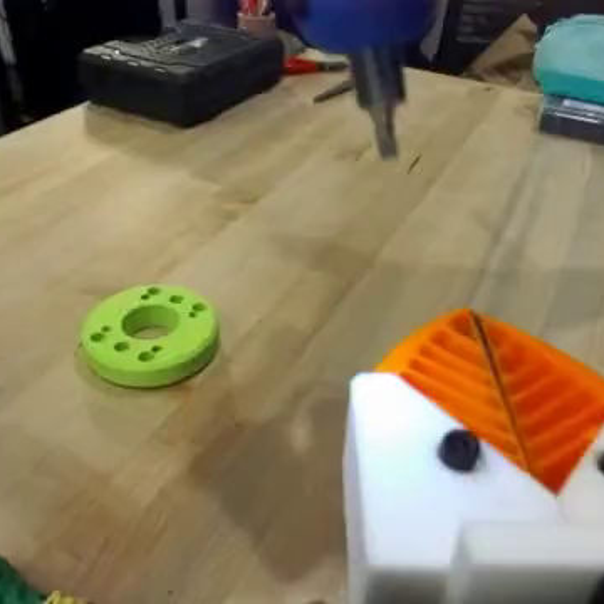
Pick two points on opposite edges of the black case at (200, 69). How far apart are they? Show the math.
Physical span ≈ 26.8 cm
Edges: (90, 100), (283, 47)
Apparent span = √((283 - 90)² + (100 - 47)²) = 200 px
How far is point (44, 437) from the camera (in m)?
0.353
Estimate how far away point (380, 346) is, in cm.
43.2
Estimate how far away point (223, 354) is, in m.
0.415
